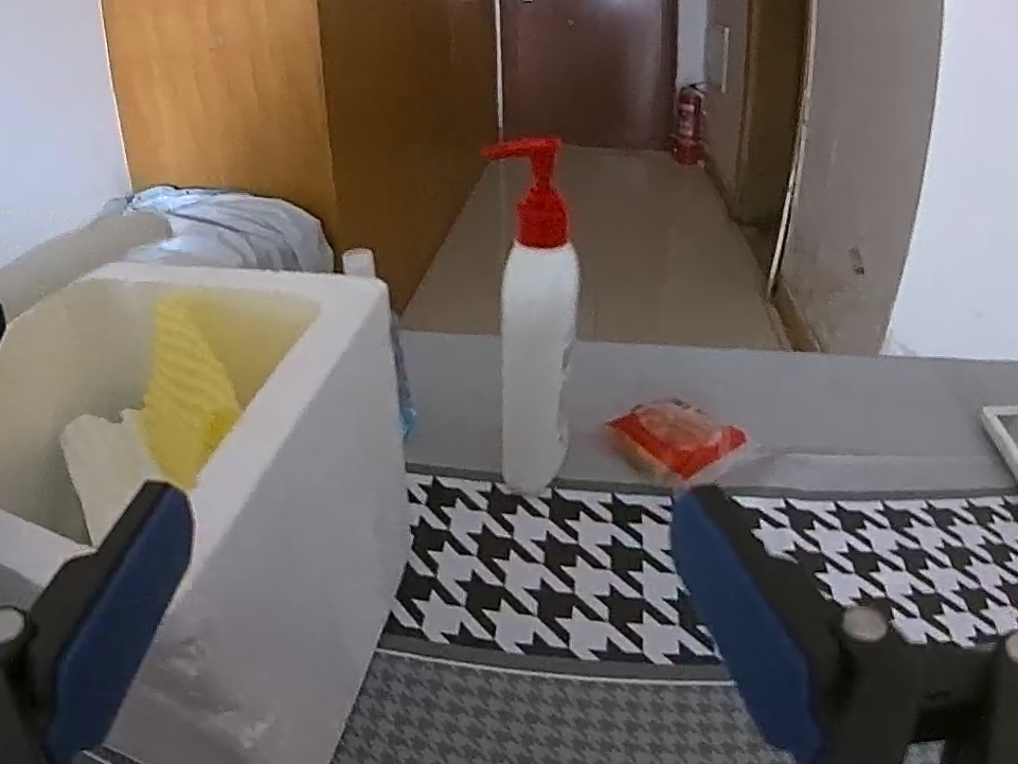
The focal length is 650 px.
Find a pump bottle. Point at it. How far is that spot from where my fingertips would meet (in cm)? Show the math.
Where the fingertips would meet: pixel (435, 489), depth ≈ 12.9 cm
Pump bottle: pixel (538, 353), depth ≈ 32.4 cm
Ahead = object depth − fingertip depth = 32.4 − 12.9 = 19.5 cm
Right of the fingertips ≈ 5.4 cm
Down from the fingertips ≈ -1.5 cm
Straight-line distance = √(ahead² + right² + down²) = √(19.5² + 5.4² + (-1.5)²) = 20.3 cm
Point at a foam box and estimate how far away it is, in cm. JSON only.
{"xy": [261, 597], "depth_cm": 16.6}
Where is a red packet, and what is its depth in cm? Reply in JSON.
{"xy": [676, 438], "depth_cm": 36.6}
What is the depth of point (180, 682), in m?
0.14
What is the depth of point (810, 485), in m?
0.34
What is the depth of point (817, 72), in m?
1.56
